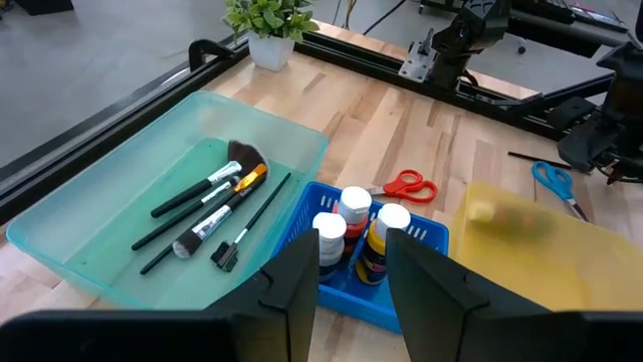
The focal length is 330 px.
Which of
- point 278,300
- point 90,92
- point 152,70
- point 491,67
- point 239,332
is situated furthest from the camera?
point 491,67

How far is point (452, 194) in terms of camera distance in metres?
0.452

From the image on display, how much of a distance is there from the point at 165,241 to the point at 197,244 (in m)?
0.035

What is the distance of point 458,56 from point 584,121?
0.217 m

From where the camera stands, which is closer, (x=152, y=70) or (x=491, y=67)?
(x=152, y=70)

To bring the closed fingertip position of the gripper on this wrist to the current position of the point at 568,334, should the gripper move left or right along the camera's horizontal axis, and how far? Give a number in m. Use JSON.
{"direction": "right", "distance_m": 0.018}

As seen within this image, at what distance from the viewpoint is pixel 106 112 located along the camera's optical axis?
5.765 ft

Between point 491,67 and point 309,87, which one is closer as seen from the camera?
point 309,87

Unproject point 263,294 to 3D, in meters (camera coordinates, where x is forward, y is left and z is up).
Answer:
(0.063, 0.012, -0.021)

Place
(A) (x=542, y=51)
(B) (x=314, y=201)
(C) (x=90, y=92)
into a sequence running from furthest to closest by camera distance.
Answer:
(A) (x=542, y=51)
(C) (x=90, y=92)
(B) (x=314, y=201)

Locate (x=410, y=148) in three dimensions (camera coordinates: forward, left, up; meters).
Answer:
(0.507, -0.134, 0.056)

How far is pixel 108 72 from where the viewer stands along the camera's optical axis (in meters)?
2.003

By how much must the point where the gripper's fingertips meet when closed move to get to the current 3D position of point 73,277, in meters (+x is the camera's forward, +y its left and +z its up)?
(0.143, 0.207, -0.054)

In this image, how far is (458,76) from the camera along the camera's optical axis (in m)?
0.605

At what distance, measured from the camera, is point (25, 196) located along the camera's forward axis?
0.330 metres

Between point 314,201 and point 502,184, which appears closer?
point 314,201

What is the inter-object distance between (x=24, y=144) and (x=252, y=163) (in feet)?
5.681

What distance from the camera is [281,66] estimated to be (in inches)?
23.92

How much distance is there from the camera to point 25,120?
1.628 meters

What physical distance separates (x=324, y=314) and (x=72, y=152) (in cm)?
33.6

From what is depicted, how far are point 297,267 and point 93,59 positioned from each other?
261.7 cm

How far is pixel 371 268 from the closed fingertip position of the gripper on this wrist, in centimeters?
21.6

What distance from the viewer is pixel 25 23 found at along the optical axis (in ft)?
7.338

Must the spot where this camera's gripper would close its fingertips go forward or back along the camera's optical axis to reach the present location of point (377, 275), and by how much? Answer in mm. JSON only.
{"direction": "forward", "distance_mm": 209}

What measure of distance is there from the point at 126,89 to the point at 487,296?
2.286 m

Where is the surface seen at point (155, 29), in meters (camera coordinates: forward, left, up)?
(2.462, 1.292, 1.182)

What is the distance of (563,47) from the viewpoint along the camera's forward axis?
911mm
